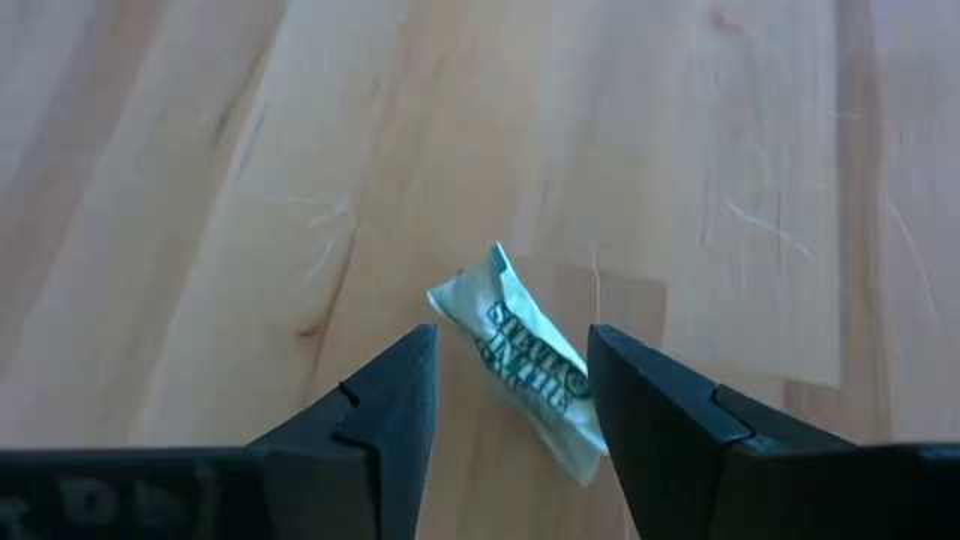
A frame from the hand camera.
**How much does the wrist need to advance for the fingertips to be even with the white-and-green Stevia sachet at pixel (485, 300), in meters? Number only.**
0.015

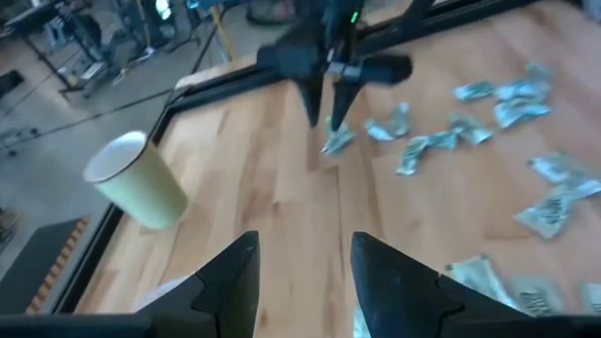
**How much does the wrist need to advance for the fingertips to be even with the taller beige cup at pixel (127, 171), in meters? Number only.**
0.295

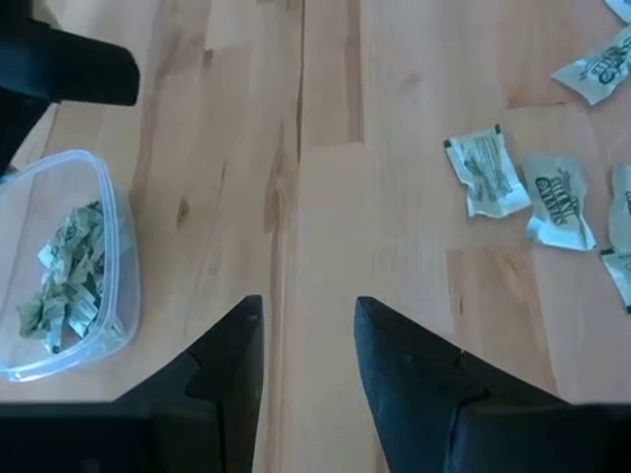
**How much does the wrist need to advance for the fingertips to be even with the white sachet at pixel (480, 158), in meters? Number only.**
0.159

